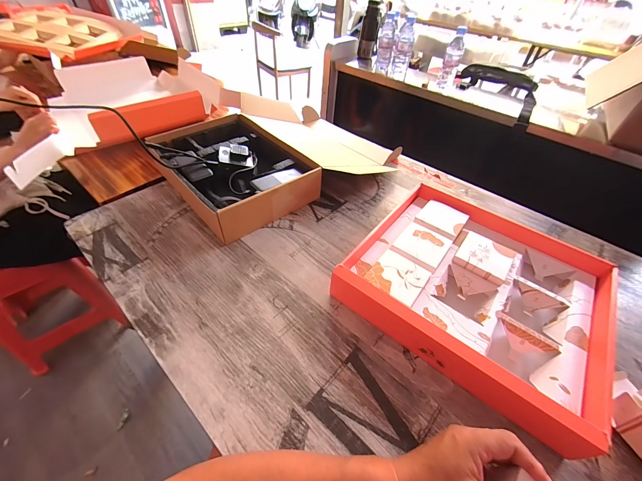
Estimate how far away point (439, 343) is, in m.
0.458
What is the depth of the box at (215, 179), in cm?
68.0
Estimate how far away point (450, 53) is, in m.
0.942
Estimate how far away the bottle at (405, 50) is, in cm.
111.3
